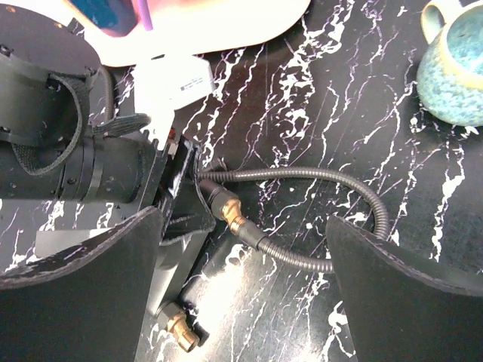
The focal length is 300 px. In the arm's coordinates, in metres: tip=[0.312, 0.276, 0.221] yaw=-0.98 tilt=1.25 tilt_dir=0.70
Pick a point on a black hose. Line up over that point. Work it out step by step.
Black hose: pixel (306, 263)
Going straight down, the gripper lands at: (294, 259)
Error right in the picture: about 0.012 m
Error up in the picture: about -0.005 m
Picture right, in the arm's axes = (cos(yaw), sin(yaw)) = (cos(-0.98), sin(-0.98)) = (0.557, -0.830)
Picture up, in the arm's axes = (-sin(yaw), cos(yaw)) = (0.830, 0.557)
Move = error right * picture right + error up * picture up = 0.012 * (0.557, -0.830) + (-0.005) * (0.830, 0.557) = (0.003, -0.013) m
Goal = tip + move = (0.312, 0.276) + (0.003, -0.013) = (0.315, 0.263) m
Distance to move = sqrt(0.003^2 + (-0.013)^2) = 0.013 m
Already lined up (within 0.02 m)? 0.013 < 0.02, so yes
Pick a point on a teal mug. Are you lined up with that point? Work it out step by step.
Teal mug: pixel (450, 71)
Going straight down, the gripper lands at: (294, 259)
Error right in the picture: about 0.161 m
Error up in the picture: about 0.156 m
Picture right, in the arm's axes = (cos(yaw), sin(yaw)) = (cos(-0.98), sin(-0.98)) = (0.557, -0.830)
Picture up, in the arm's axes = (-sin(yaw), cos(yaw)) = (0.830, 0.557)
Move = error right * picture right + error up * picture up = 0.161 * (0.557, -0.830) + 0.156 * (0.830, 0.557) = (0.219, -0.047) m
Goal = tip + move = (0.312, 0.276) + (0.219, -0.047) = (0.531, 0.229) m
Distance to move = sqrt(0.219^2 + (-0.047)^2) = 0.224 m
Lined up (within 0.02 m)? 0.224 >= 0.02, so no
